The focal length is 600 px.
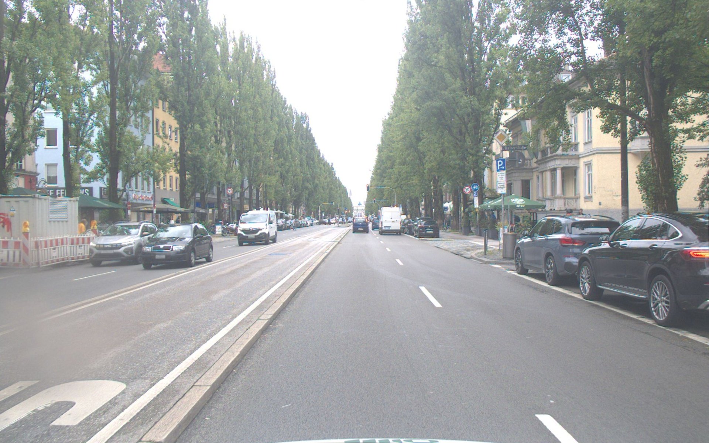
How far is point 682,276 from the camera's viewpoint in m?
8.25

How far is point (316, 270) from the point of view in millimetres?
17169

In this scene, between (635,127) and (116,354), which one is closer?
(116,354)

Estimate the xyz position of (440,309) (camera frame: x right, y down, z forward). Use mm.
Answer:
(1376, 1493, 10233)

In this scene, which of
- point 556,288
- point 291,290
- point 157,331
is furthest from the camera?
point 556,288

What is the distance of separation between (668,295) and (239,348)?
617 cm

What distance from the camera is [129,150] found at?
39.5 m

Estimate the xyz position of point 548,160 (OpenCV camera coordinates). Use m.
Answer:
(14.57, -4.21, 46.10)

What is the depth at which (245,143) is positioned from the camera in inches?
2962

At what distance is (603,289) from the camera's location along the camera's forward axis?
11.3 meters

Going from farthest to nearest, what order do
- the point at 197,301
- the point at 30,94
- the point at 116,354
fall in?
the point at 30,94
the point at 197,301
the point at 116,354

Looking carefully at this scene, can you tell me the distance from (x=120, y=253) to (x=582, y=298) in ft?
54.4

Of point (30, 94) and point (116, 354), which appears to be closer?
point (116, 354)

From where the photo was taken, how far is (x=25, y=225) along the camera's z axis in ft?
65.0

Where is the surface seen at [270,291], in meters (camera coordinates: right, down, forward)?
(-1.75, 1.36, 11.63)

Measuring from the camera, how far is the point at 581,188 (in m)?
43.3

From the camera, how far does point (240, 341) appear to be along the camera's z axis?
6.96 meters

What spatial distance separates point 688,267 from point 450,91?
132 feet

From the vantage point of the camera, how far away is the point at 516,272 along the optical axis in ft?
56.0

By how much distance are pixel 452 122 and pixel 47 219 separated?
113 ft

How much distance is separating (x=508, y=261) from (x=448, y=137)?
38278 mm

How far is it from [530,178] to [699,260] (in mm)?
49578
